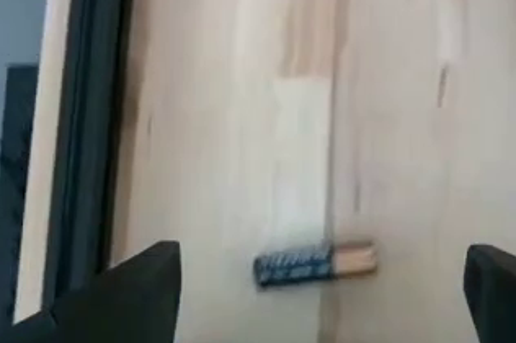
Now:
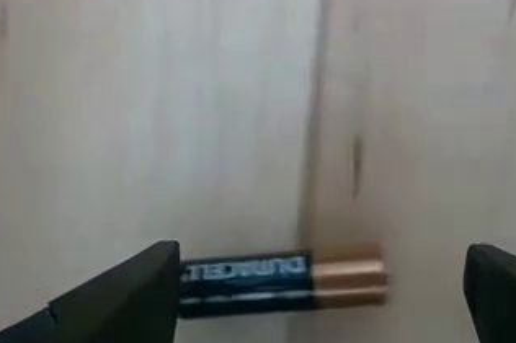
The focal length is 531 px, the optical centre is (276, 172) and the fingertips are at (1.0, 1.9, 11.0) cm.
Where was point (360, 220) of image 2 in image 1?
[361, 225]
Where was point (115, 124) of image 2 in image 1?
[214, 182]
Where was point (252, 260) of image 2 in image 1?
[298, 252]
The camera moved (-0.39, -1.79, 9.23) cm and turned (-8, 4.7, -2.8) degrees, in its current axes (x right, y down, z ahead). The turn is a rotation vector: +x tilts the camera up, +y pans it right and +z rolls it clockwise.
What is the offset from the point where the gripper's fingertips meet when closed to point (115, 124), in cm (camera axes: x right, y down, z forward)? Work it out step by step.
Same point in image 1: (214, 182)
Lens distortion: small
Without the rotation = (214, 182) rotated by (8, -4.7, 2.8) degrees = (170, 103)
Disparity in x = 170 - 115 = 55 px
Pixels from centre = 170 - 276 = -106 px
Depth = (focal length × move right - pixels from centre × move ahead) / disparity = (531 × (-0.39) - (-106) × 9.23) / 55 = (-207.09 - (-978.38)) / 55 = 771.29 / 55 = 14.0 cm
Right of the camera = (x - centre x) × depth / focal length = (115 - 276) × 14.0 / 531 = -4.2 cm
Down from the camera = (y - centre y) × depth / focal length = (124 - 172) × 14.0 / 531 = -1.3 cm
From the fingertips = (right, down, depth) - fingertips = (-4.2, -1.3, 14.0) - (1.0, 1.9, 11.0) = (-5.2, -3.2, 3.0) cm
Between the fingers? no
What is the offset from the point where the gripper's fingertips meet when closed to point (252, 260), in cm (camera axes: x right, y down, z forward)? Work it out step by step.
Same point in image 1: (298, 252)
Lens distortion: small
Without the rotation = (298, 252) rotated by (8, -4.7, 2.8) degrees = (252, 177)
Disparity in y = 177 - 260 = -83 px
Pixels from centre = 177 - 172 = 5 px
Depth = (focal length × move down - pixels from centre × move ahead) / disparity = (531 × (-1.79) - 5 × 9.23) / (-83) = (-950.49 - 46.15) / (-83) = -996.64 / (-83) = 12.0 cm
Right of the camera = (x - centre x) × depth / focal length = (252 - 276) × 12.0 / 531 = -0.5 cm
Down from the camera = (y - centre y) × depth / focal length = (260 - 172) × 12.0 / 531 = 2.0 cm
From the fingertips = (right, down, depth) - fingertips = (-0.5, 2.0, 12.0) - (1.0, 1.9, 11.0) = (-1.5, 0.1, 1.0) cm
Between the fingers? maybe
